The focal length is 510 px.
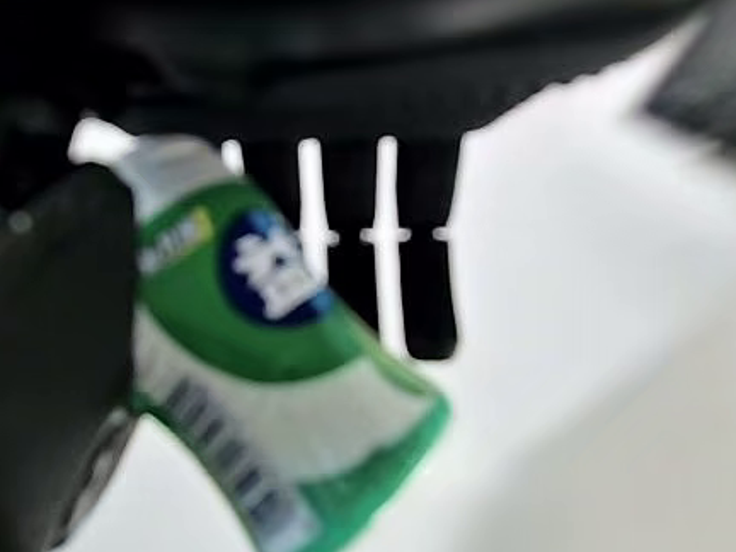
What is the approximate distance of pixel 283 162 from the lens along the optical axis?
0.358 feet

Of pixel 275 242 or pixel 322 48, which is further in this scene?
pixel 275 242

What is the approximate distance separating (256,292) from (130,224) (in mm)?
24

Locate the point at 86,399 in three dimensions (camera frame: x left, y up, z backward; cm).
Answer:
(3.7, -1.6, -6.7)

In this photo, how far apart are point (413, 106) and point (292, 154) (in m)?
0.047

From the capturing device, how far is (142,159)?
86 millimetres

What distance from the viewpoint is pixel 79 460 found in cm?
7.0

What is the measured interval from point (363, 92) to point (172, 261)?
42 millimetres

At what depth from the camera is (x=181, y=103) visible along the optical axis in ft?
0.206

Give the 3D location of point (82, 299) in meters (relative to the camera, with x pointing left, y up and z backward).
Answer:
(0.034, -0.003, -0.061)

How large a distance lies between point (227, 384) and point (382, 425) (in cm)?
2.5

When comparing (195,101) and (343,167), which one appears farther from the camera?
(343,167)

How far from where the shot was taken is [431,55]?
56 mm

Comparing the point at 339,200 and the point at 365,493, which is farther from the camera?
the point at 339,200

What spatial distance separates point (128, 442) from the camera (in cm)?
8.2

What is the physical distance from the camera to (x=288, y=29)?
5.1 cm

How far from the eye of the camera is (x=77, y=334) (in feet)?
0.202

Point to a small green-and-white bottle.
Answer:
(268, 367)
